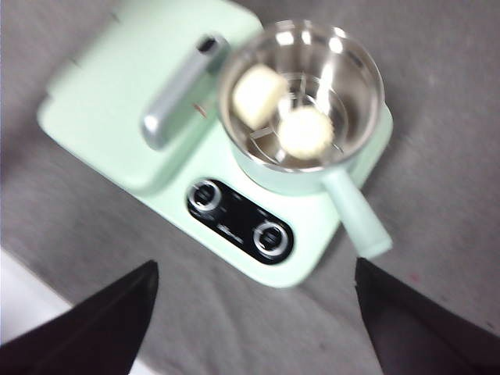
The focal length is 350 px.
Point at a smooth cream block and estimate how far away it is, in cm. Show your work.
Pixel: (258, 94)
Endpoints: (241, 120), (274, 70)
Span in pixels = sqrt((274 - 241)**2 + (120 - 70)**2) = 60 px
True span ~ 6.0 cm
Distance from the camera = focal length * true span / span in pixels = 350 * 6.0 / 60 = 35.0 cm
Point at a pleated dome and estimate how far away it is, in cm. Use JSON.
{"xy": [305, 132], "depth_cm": 34.1}
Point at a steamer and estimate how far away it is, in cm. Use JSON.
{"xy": [301, 98], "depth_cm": 38.2}
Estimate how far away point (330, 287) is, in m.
0.412
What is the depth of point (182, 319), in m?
0.410
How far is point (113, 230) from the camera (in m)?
0.447
